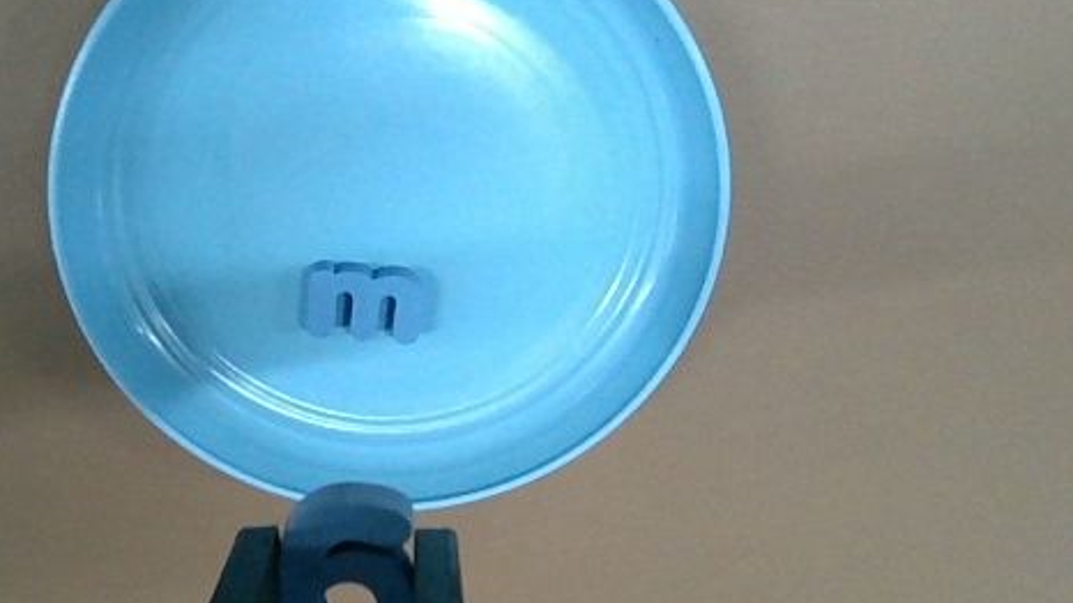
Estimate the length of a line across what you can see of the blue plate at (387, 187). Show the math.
Actual size ≈ 19.5 cm
Opposite edges: (51, 184), (728, 184)
Size in the image = 728 − 51 = 677 px
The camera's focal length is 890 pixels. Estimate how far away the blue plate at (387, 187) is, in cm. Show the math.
Depth = focal length × actual size / size in the image = 890 × 19.5 / 677 = 25.6 cm
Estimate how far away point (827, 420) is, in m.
0.315
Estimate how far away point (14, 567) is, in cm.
32.6
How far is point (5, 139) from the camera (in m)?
0.273
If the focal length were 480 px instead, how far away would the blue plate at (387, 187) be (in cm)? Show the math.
Depth = focal length × actual size / size in the image = 480 × 19.5 / 677 = 13.8 cm
